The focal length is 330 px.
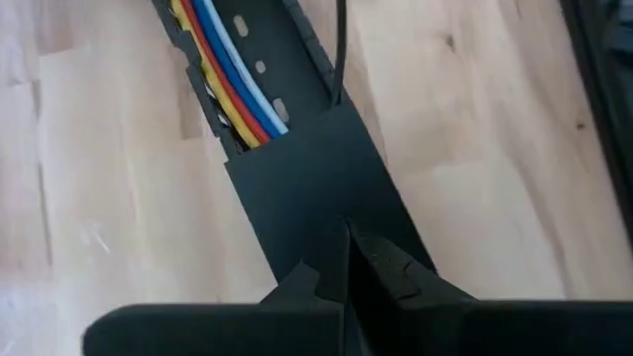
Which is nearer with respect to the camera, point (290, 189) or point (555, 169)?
point (290, 189)

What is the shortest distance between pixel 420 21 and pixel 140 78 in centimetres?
13.3

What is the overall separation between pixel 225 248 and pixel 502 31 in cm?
15.3

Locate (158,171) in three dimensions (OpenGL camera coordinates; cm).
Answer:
(-7.4, 0.3, -15.5)

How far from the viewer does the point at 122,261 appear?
0.154 meters

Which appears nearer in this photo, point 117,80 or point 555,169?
point 555,169

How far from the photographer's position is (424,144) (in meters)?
0.140

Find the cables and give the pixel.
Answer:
(236, 63)

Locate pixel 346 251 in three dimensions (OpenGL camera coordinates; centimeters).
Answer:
(0.7, -1.8, -7.9)

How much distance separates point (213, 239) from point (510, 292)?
129 mm

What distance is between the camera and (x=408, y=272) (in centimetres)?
6.8

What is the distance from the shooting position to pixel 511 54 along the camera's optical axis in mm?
137

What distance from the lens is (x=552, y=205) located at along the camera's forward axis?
0.133 m

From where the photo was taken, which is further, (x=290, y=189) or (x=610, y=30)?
(x=610, y=30)

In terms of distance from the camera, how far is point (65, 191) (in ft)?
0.523

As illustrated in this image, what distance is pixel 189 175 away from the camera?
0.501ft

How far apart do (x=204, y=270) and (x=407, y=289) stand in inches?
4.44

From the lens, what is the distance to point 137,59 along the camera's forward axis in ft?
0.523
